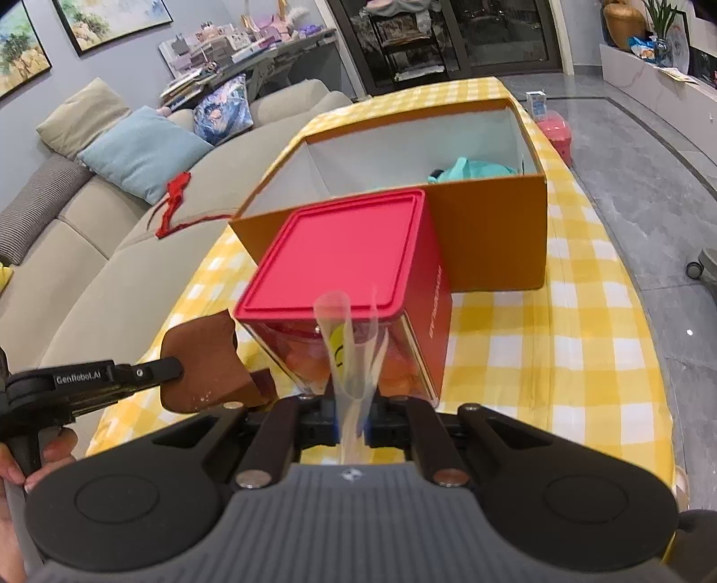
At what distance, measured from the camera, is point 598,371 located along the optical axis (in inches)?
8.13

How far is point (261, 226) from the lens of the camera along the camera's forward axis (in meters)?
0.315

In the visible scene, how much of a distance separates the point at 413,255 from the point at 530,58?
2969 millimetres

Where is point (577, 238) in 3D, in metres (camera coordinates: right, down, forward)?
(0.240, -0.068, 0.298)

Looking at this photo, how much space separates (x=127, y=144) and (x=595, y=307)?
145.6 centimetres

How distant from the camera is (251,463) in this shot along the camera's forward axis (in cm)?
5.9

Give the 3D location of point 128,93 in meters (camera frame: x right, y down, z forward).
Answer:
(-1.173, -1.086, 1.196)

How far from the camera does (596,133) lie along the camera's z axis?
1.116 metres

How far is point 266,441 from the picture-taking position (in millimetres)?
69

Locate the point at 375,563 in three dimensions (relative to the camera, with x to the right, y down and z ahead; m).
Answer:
(0.003, 0.036, 0.036)

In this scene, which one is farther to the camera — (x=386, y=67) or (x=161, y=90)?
(x=386, y=67)

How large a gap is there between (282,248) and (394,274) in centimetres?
10.4

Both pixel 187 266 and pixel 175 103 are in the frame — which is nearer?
pixel 187 266

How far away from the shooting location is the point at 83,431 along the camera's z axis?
377mm

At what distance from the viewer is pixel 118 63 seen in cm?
108.4

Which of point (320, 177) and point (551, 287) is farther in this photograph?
point (320, 177)

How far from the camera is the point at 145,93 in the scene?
4.254 ft

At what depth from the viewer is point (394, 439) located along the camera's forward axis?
0.293 feet

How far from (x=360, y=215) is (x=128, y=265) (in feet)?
2.538

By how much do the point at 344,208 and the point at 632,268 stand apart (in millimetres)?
858

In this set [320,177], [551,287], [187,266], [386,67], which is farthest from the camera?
[386,67]

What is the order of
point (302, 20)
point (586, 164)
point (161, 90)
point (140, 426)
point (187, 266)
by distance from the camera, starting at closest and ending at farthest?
point (140, 426) < point (187, 266) < point (586, 164) < point (161, 90) < point (302, 20)

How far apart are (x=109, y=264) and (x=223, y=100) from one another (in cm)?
90.9
